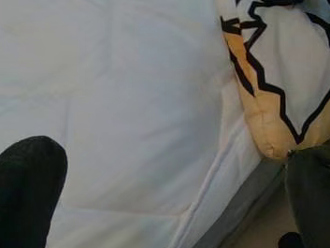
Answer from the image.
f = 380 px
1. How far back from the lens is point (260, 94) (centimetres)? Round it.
about 31 cm
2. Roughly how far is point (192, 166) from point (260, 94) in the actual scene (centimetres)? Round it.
about 8 cm
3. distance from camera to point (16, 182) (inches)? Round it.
about 3 in
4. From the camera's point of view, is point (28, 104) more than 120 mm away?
yes
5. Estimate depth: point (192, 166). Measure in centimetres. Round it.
about 30 cm
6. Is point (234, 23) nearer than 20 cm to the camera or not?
no
